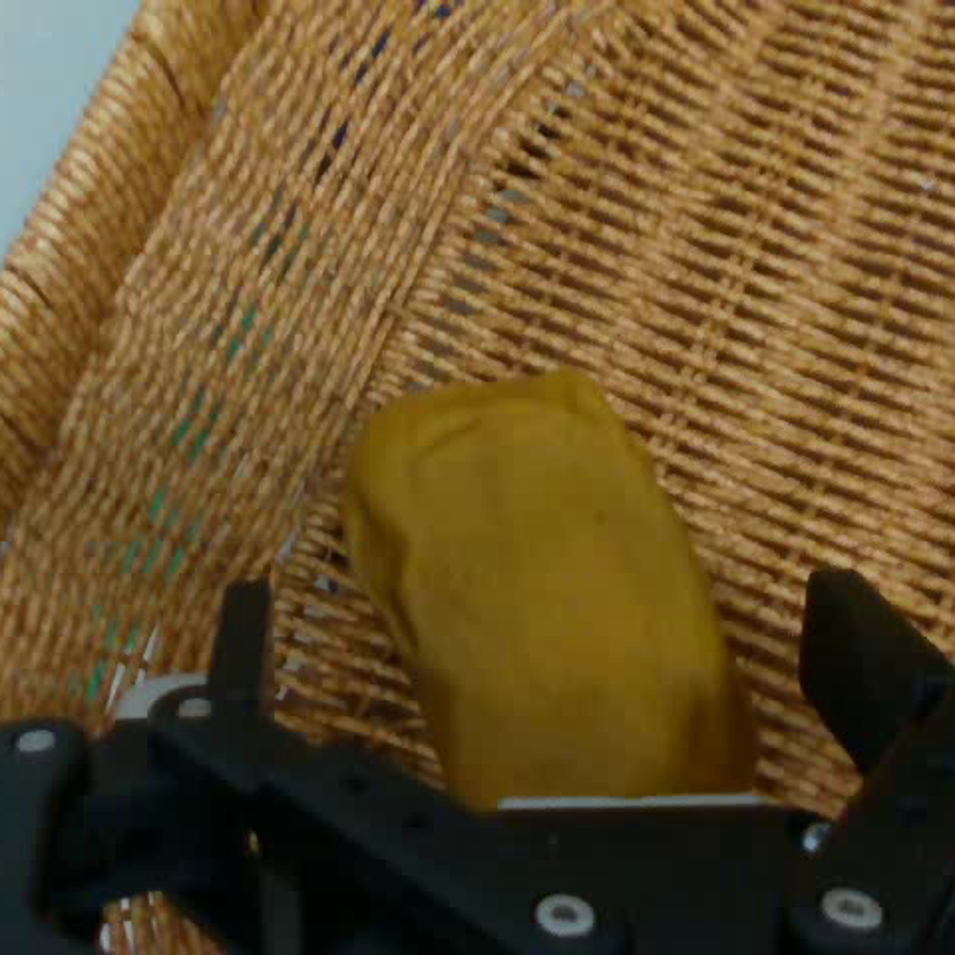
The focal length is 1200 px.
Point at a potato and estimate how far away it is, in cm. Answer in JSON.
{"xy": [548, 579], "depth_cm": 18.9}
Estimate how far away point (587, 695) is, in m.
0.18
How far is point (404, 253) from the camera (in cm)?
25.6
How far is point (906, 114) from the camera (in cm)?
25.3
